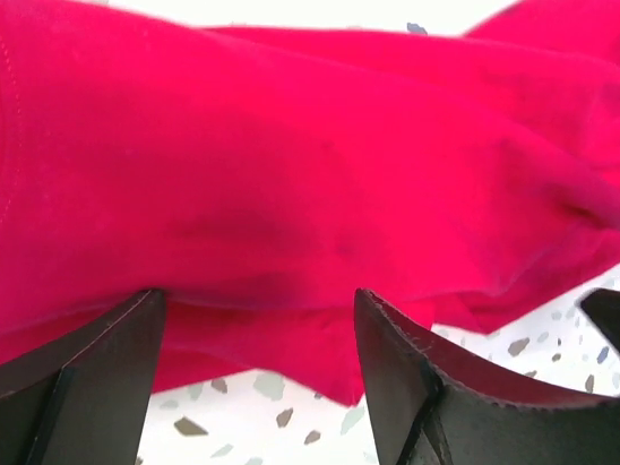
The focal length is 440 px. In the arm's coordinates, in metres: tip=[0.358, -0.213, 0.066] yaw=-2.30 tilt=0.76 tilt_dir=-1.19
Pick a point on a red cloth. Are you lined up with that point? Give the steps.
Red cloth: at (108, 154)
Where the gripper would land if it went straight down: (233, 276)
Gap right in the picture ≈ -0.044 m
Gap up in the picture ≈ 0.048 m
Picture right, in the arm's axes = (cos(yaw), sin(yaw)) = (cos(-2.30), sin(-2.30)) = (-0.666, -0.746)
Picture up, in the arm's axes = (-sin(yaw), cos(yaw)) = (0.746, -0.666)
Move = gap right × picture right + gap up × picture up = -0.044 × (-0.666, -0.746) + 0.048 × (0.746, -0.666) = (0.065, 0.001) m
Target = tip + move = (0.358, -0.213) + (0.065, 0.001) = (0.423, -0.212) m
Distance to move = √(0.065² + 0.001²) = 0.065 m
Lined up (within 0.02 m)? 0.065 ≥ 0.02, so no
